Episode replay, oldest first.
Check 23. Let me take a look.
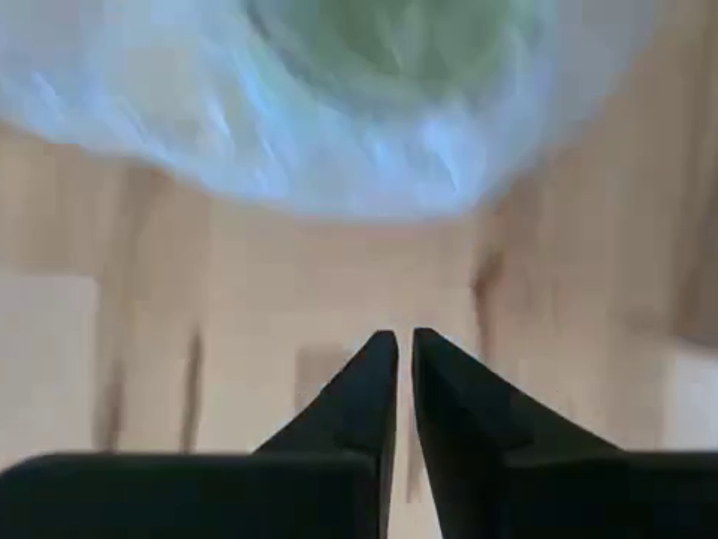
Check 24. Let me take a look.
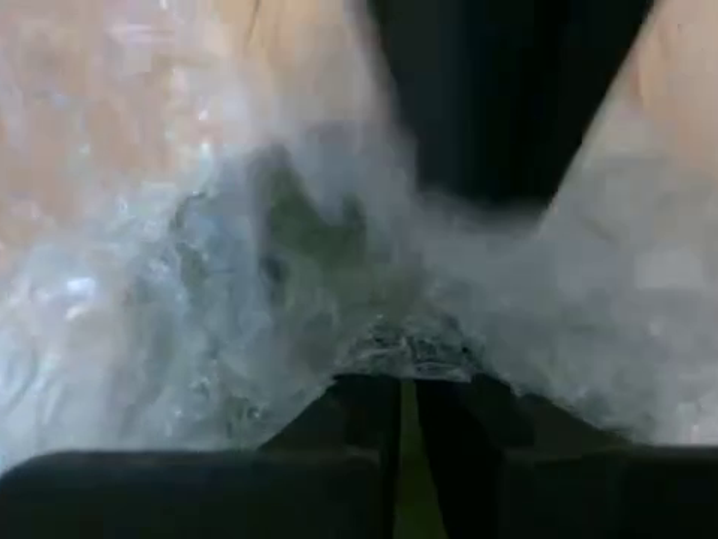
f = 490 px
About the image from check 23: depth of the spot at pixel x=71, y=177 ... 202 mm.
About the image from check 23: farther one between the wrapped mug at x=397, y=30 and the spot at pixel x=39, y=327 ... The wrapped mug at x=397, y=30.
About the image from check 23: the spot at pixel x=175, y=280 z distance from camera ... 211 mm.
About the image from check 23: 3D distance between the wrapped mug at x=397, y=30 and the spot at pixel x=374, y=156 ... 63 mm.
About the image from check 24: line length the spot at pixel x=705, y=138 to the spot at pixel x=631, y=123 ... 34 mm.
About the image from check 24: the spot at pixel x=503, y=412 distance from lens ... 66 mm.
